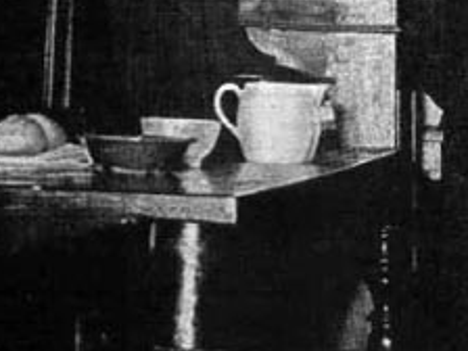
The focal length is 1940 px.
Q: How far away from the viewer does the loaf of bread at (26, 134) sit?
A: 3.25 m
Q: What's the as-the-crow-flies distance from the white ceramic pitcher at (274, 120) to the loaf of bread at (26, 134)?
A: 0.46 m
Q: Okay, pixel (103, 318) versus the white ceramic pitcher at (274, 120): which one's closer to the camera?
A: pixel (103, 318)
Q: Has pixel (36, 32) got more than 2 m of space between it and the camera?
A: yes
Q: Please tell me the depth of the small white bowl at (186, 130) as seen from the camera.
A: 3.25 m
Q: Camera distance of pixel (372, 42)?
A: 5.01 m
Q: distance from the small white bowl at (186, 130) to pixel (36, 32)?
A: 1.21 m
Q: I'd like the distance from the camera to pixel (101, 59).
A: 4.65 m
